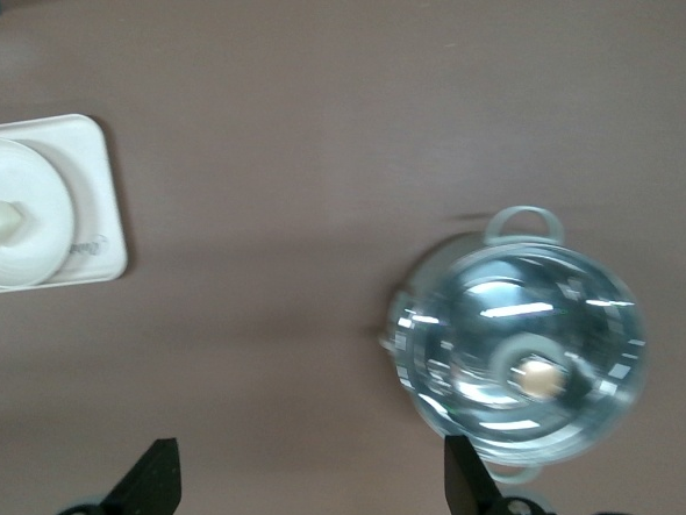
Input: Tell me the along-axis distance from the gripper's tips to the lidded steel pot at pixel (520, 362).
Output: 10.2 inches
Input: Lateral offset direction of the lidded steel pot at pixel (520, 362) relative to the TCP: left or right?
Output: right
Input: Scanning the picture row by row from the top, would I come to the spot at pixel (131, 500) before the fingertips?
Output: no
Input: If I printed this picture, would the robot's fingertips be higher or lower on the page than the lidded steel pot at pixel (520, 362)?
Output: lower
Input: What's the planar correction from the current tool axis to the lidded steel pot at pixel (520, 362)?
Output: right: 7.2 inches and down: 1.9 inches
